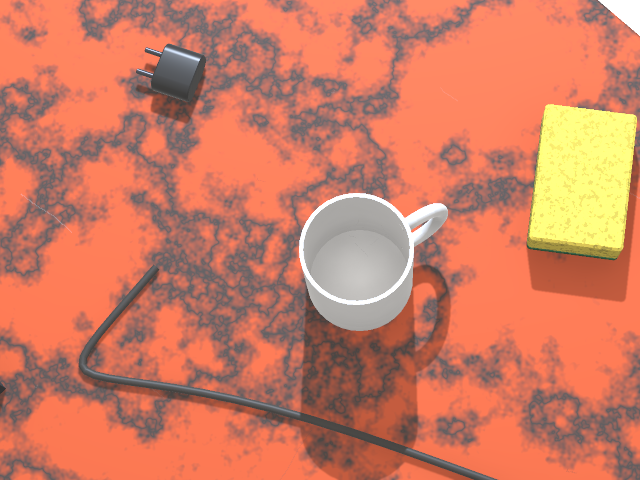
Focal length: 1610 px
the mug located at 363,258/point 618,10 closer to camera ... The mug located at 363,258.
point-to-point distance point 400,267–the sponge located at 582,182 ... 0.15 meters.
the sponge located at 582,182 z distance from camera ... 1.22 meters.
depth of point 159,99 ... 1.29 meters.
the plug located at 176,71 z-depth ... 1.27 meters.
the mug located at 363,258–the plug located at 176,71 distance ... 0.21 meters.
